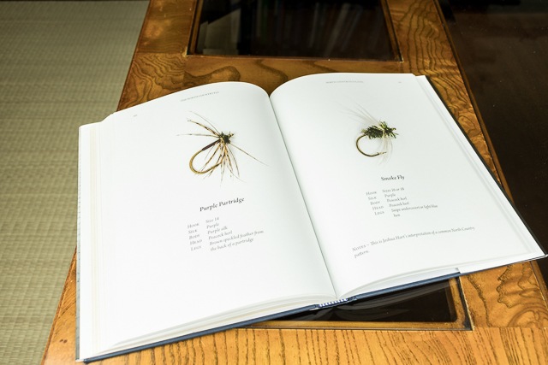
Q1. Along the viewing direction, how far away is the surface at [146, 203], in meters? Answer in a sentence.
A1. From the viewpoint of this photo, the surface at [146, 203] is 0.504 m away.

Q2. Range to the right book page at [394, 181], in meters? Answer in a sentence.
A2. From where the picture was taken, the right book page at [394, 181] is about 0.515 m away.

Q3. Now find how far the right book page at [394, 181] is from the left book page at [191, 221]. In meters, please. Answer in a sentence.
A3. Measured point to point, the left book page at [191, 221] and the right book page at [394, 181] are 0.166 m apart.

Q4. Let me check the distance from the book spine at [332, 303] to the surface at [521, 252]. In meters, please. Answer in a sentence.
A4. The book spine at [332, 303] and the surface at [521, 252] sit about 0.151 m from each other.

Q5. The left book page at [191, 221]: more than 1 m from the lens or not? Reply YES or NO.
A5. NO.

